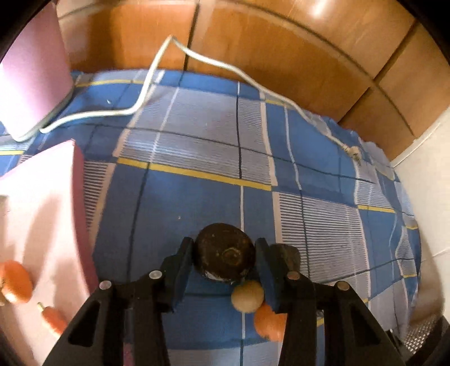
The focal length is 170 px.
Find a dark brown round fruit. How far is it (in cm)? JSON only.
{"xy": [225, 256], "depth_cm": 10.3}
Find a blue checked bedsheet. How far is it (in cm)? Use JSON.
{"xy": [197, 135], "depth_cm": 18.4}
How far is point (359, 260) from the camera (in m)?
0.18
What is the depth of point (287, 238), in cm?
16.3
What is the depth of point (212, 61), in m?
0.20
